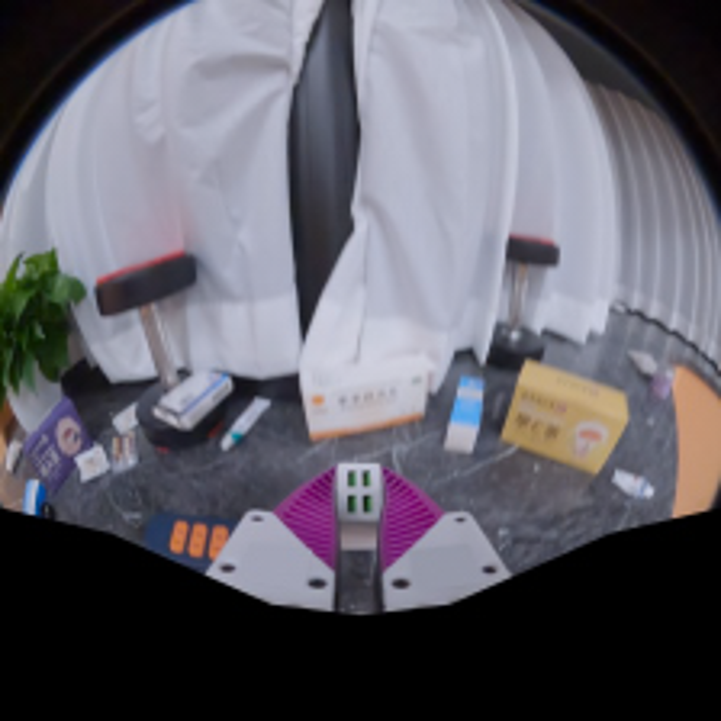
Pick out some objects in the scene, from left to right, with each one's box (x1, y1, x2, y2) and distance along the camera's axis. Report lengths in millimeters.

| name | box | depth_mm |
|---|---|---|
| white toothpaste tube | [222, 396, 270, 451] | 433 |
| white orange box | [303, 360, 428, 441] | 374 |
| white blue box | [444, 377, 486, 454] | 387 |
| yellow cardboard box | [502, 360, 628, 473] | 280 |

